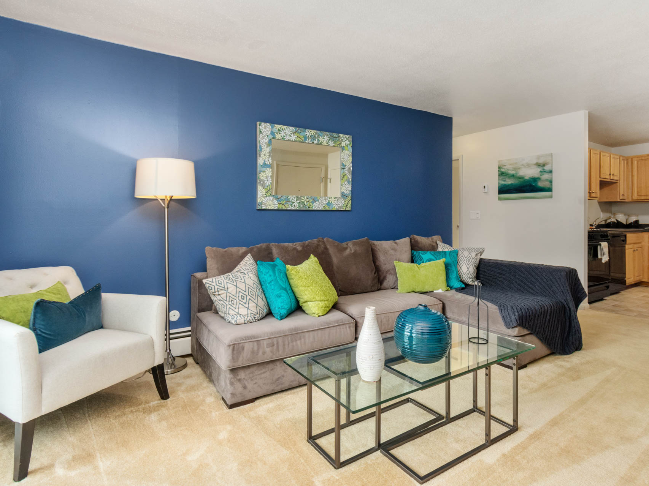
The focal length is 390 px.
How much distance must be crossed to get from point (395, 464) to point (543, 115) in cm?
449

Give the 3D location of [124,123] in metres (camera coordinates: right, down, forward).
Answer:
(-1.43, -0.86, 2.83)

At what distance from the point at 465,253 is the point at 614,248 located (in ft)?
10.7

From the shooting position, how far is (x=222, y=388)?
2280 millimetres

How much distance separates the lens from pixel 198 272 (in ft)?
10.3

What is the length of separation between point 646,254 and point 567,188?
2.71 m

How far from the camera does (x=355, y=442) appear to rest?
1.84 meters

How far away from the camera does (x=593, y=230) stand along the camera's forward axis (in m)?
4.95

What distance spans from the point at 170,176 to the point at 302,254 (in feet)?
3.66

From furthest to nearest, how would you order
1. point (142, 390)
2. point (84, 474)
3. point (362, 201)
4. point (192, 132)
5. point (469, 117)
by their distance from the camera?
point (469, 117)
point (362, 201)
point (192, 132)
point (142, 390)
point (84, 474)

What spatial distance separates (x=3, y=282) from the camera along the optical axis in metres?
2.18

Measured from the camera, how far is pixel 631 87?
11.8ft

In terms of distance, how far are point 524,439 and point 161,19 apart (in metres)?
3.10

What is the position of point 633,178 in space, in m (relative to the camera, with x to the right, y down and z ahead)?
(5.03, -1.06, 6.28)

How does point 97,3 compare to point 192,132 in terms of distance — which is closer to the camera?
point 97,3

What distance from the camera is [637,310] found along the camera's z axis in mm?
4469

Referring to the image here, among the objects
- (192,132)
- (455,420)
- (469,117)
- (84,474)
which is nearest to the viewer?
(84,474)

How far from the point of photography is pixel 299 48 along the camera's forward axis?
9.29 ft

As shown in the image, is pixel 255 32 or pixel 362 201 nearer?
pixel 255 32

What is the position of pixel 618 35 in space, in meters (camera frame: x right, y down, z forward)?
(1.97, -1.39, 2.57)

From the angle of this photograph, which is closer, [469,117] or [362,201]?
[362,201]

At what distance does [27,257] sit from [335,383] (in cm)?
225

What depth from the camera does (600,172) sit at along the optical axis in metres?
5.59
